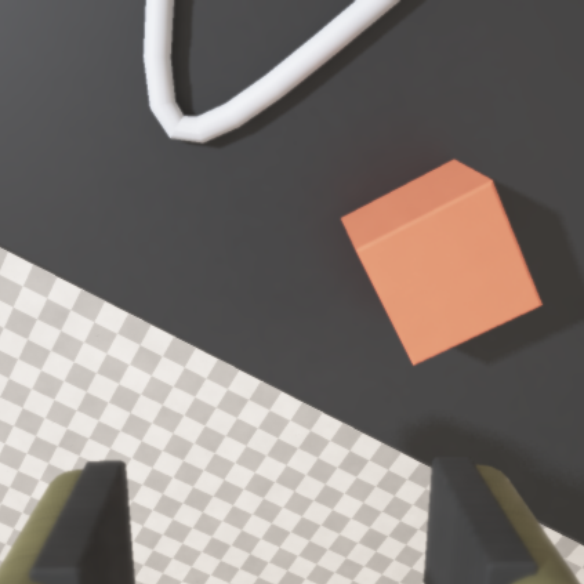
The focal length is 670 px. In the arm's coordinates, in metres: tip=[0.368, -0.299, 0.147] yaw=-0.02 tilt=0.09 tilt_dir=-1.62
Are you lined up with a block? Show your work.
Block: at (442, 258)
Spot straight below the gripper: (273, 331)
Error right in the picture ≈ 0.039 m
Error up in the picture ≈ 0.032 m
Picture right, in the arm's axes = (cos(yaw), sin(yaw)) = (cos(-0.02), sin(-0.02)) = (1.000, -0.020)
Picture up, in the arm's axes = (-sin(yaw), cos(yaw)) = (0.020, 1.000)
Move = error right × picture right + error up × picture up = 0.039 × (1.000, -0.020) + 0.032 × (0.020, 1.000) = (0.040, 0.031) m
New position = tip + move = (0.368, -0.299) + (0.040, 0.031) = (0.408, -0.268) m
Distance to move = √(0.040² + 0.031²) = 0.051 m
Lined up (within 0.02 m)? 0.051 ≥ 0.02, so no
